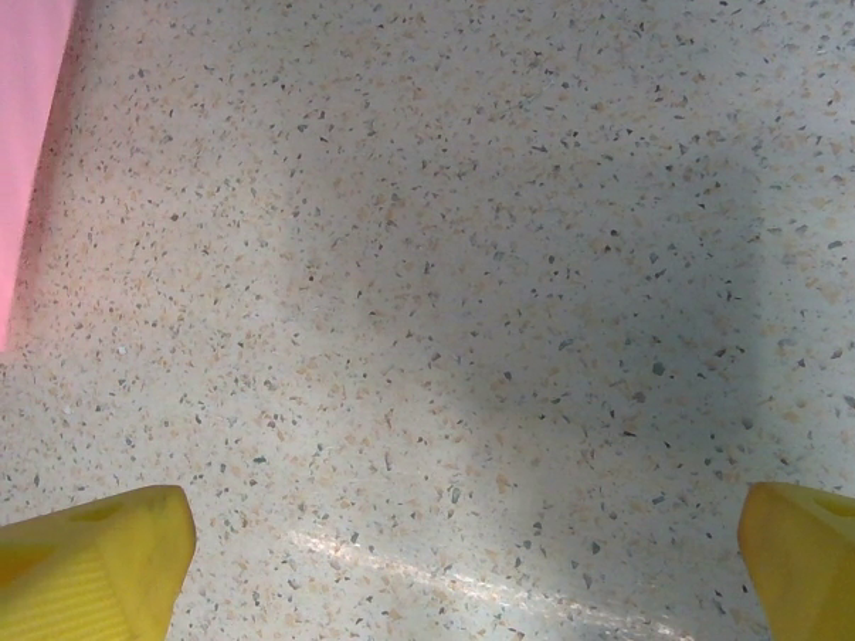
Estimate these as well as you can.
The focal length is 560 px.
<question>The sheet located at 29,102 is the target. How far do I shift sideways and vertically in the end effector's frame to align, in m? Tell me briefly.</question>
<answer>Move 0.199 metres left and 0.044 metres up.</answer>
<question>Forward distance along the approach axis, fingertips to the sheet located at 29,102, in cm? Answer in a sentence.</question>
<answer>The approach-axis offset between the TCP and the sheet located at 29,102 is 19.9 centimetres.</answer>
